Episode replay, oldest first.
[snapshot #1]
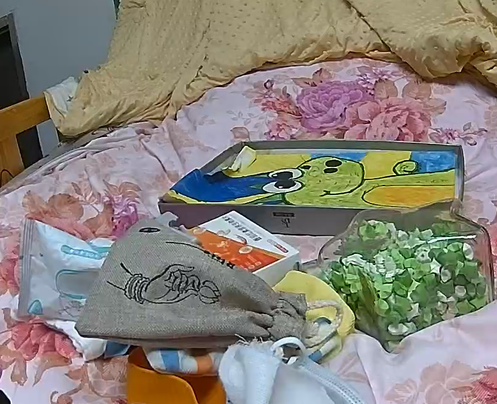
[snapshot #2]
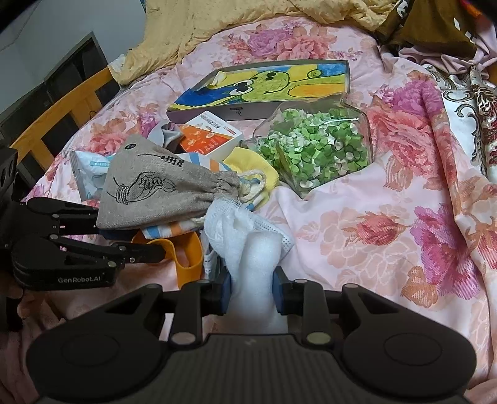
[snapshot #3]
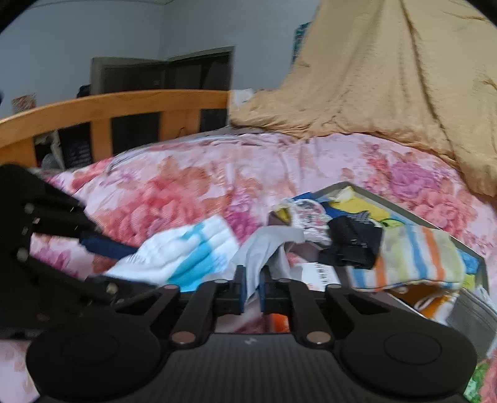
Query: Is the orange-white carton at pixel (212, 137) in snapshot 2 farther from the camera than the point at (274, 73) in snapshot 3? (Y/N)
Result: N
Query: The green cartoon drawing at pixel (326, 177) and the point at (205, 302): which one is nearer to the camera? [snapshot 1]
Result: The point at (205, 302)
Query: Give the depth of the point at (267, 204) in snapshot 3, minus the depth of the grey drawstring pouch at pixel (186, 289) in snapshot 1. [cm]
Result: 11.5 cm
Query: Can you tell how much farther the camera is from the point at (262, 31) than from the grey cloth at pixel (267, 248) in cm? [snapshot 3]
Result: 93.9 cm
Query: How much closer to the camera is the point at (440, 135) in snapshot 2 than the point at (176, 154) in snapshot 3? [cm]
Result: 12.2 cm
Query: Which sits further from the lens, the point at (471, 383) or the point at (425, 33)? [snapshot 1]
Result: The point at (425, 33)
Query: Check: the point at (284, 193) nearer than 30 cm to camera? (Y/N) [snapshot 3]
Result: N
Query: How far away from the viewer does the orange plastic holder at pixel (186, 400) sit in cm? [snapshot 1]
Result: 25.0 cm
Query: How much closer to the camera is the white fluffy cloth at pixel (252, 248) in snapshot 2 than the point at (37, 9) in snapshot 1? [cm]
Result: 137.3 cm
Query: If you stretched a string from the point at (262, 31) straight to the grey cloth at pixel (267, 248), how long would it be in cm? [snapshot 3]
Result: 149.3 cm
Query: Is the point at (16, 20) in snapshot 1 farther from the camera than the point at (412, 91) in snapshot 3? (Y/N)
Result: Y
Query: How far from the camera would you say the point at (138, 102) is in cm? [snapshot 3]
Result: 44.3 cm
